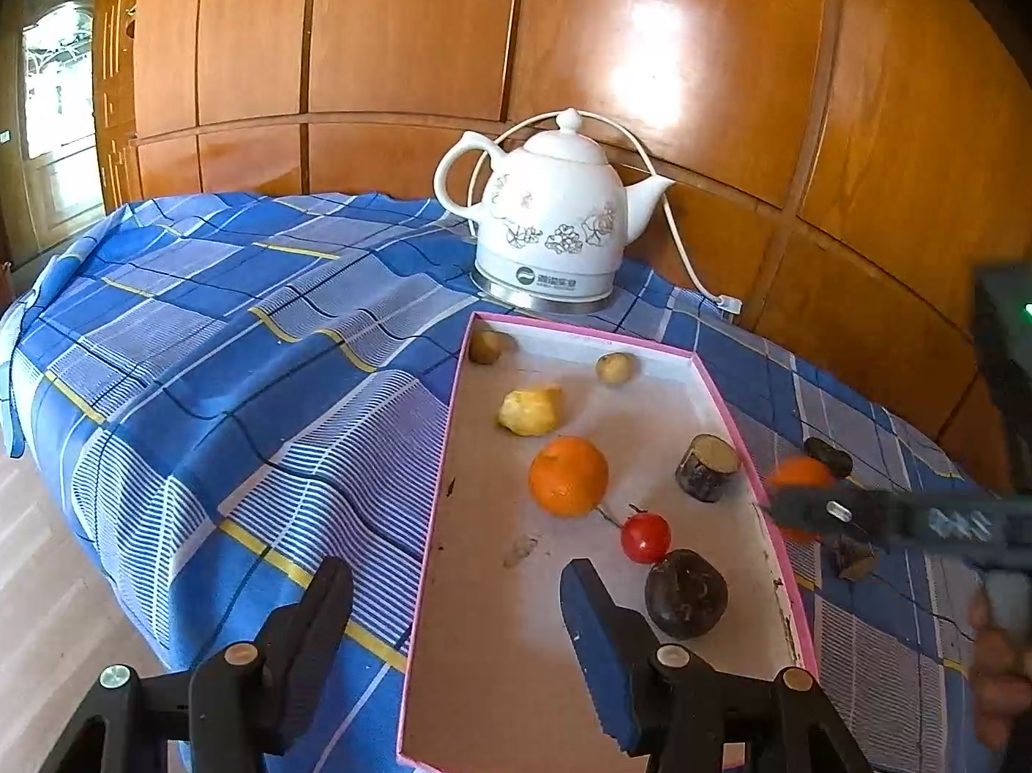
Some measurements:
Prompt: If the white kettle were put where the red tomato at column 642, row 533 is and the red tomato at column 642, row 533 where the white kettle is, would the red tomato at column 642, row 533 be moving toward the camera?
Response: No

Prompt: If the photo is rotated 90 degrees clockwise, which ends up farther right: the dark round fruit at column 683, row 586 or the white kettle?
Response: The white kettle

